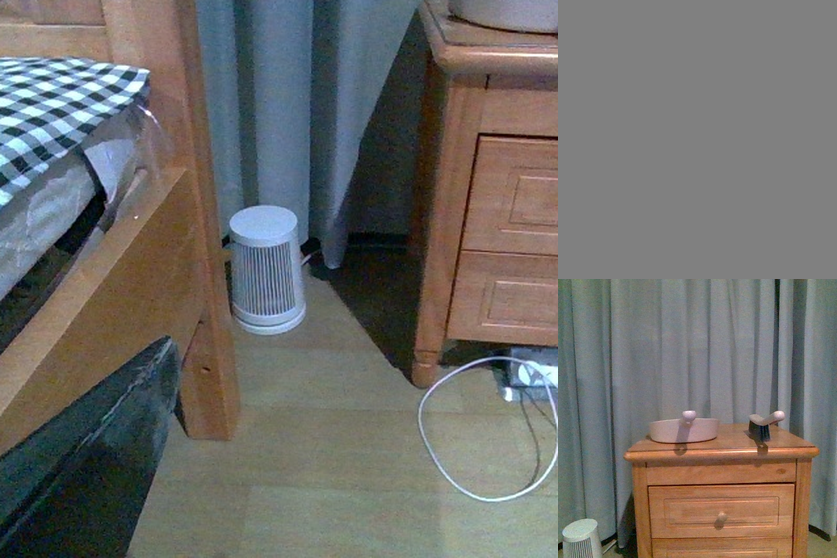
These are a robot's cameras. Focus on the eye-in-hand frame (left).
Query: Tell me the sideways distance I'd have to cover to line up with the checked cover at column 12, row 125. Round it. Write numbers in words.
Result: twenty centimetres left
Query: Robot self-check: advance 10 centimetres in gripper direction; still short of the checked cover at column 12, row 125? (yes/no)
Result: yes
